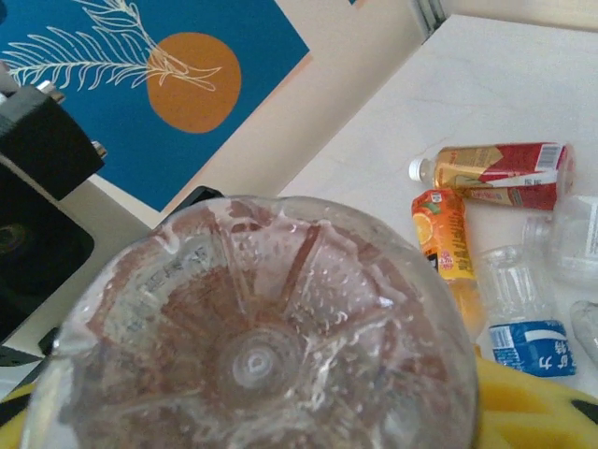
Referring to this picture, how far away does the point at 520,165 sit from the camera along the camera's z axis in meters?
0.396

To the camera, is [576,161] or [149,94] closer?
[576,161]

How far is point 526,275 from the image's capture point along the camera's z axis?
1.113 feet

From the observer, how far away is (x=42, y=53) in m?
0.500

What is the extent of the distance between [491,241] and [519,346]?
0.497 ft

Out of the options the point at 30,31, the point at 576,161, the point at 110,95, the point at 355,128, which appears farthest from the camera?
the point at 355,128

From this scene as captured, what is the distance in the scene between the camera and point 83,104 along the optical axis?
552 millimetres

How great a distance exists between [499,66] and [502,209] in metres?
0.255

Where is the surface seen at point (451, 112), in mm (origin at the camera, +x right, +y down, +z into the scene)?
(242, -175, 572)

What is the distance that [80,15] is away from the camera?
0.498 metres

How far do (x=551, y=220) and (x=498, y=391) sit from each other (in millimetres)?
378

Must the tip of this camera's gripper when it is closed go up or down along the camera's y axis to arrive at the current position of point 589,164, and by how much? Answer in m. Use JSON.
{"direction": "up", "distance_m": 0.103}

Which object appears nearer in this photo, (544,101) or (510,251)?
(510,251)

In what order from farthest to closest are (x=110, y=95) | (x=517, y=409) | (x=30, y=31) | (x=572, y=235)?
1. (x=110, y=95)
2. (x=30, y=31)
3. (x=572, y=235)
4. (x=517, y=409)

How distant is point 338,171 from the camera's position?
2.158 ft

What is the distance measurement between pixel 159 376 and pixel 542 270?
1.277 ft

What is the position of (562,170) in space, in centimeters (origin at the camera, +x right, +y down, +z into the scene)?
(27.2, -5.5, 37.4)

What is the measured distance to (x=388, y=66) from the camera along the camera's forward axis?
75.4 cm

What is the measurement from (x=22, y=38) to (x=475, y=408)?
25.28 inches

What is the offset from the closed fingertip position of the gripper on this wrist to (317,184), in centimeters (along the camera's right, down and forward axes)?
(3.6, -10.6, 58.1)

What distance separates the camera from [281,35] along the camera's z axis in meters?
0.629

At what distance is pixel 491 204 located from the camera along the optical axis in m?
0.462

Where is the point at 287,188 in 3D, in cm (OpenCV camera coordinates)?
(-1.9, -7.0, 71.5)

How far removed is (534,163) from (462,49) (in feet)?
1.100

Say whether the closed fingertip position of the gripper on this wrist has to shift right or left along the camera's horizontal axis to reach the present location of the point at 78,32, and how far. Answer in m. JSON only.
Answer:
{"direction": "left", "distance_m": 0.306}

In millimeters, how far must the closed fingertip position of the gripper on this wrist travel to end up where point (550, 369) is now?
315

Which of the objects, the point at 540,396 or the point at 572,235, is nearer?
the point at 540,396
